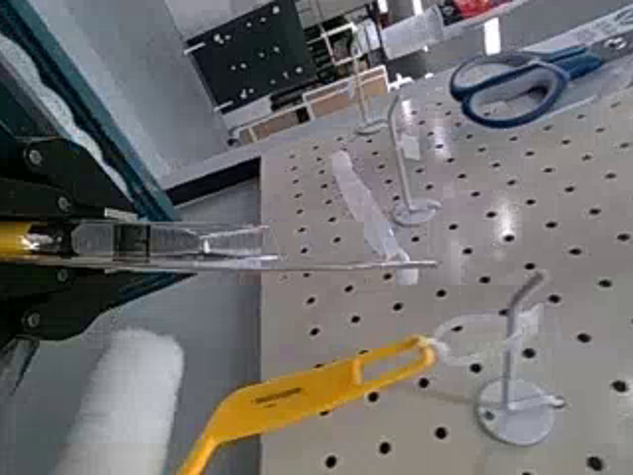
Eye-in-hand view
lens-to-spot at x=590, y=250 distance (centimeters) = 26.7
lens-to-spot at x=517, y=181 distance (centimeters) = 33.7
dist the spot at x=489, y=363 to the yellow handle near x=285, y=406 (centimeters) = 12.3
